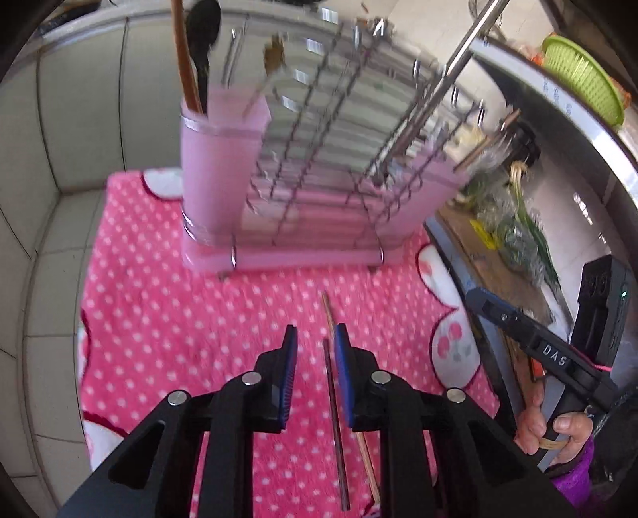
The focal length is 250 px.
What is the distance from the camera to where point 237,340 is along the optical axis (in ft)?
0.71

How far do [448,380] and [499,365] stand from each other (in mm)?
186

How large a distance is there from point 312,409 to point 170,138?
97.0 cm

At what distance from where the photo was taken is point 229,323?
0.22 m

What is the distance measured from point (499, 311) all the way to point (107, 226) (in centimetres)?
39.5

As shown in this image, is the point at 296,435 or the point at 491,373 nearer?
the point at 296,435

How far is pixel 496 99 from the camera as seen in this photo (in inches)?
21.10

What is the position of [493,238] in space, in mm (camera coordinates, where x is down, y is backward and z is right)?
(-76, -484, 427)

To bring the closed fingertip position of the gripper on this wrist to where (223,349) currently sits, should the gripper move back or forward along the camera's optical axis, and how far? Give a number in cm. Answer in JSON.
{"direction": "forward", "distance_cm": 7.5}

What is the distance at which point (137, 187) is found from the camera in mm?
240

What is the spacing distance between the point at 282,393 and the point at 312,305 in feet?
0.62

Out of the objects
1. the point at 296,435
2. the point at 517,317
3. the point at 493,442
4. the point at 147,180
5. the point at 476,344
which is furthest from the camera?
the point at 476,344

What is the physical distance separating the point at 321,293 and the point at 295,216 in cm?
9.0

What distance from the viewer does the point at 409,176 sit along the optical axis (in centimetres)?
22.4

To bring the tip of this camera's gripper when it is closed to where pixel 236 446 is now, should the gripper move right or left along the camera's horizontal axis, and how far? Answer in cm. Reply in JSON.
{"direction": "left", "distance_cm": 2.0}

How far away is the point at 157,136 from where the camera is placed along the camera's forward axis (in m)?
0.67

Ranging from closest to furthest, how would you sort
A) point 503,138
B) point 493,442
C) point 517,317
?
point 493,442
point 517,317
point 503,138

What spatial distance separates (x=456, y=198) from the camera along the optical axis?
0.48 m

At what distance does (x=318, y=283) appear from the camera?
0.930ft

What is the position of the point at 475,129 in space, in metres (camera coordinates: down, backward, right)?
(-0.333, -0.423, 0.374)

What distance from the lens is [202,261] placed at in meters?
0.21

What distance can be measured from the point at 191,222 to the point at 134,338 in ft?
0.39

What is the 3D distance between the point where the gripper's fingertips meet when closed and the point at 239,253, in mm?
129

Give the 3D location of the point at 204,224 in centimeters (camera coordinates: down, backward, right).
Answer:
(-3.9, -19.2, -9.6)

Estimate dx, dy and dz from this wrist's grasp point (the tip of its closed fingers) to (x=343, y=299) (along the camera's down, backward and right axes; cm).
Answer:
(-0.1, -15.3, 3.0)

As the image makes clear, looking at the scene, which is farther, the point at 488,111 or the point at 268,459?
the point at 488,111

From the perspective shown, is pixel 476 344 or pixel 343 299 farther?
pixel 476 344
